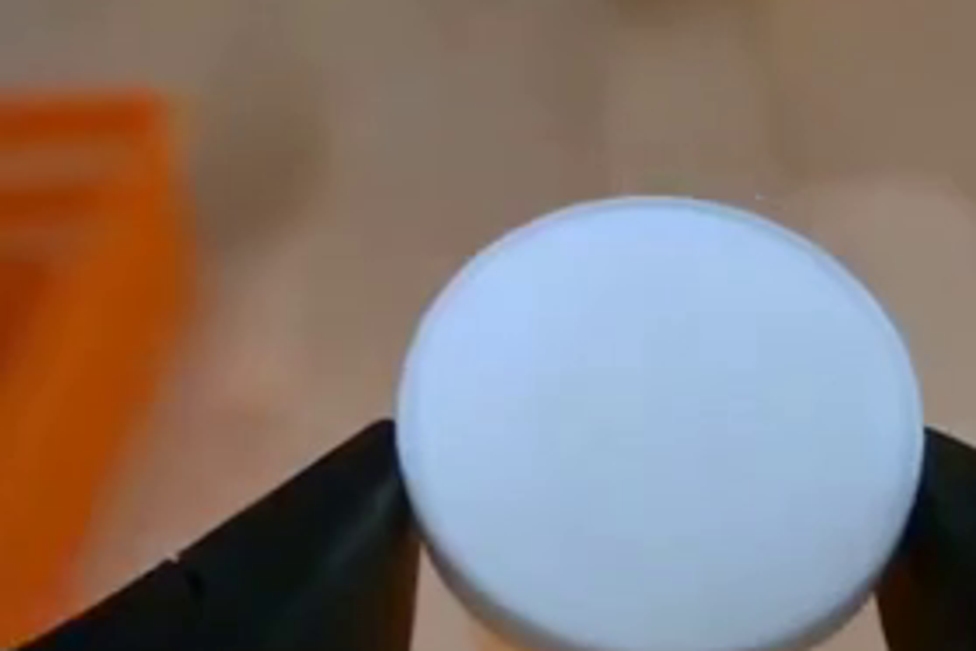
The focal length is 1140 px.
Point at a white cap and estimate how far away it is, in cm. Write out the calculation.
Pixel: (659, 428)
Edges: (443, 580), (912, 368)
Span in the image = √((912 − 443)² + (580 − 368)²) = 515 px
Physical span ≈ 4.6 cm
Distance = focal length × physical span ÷ span in the image = 1140 × 4.6 ÷ 515 = 10.2 cm
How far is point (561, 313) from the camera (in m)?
0.11
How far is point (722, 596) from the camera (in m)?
0.09
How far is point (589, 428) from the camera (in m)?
0.10
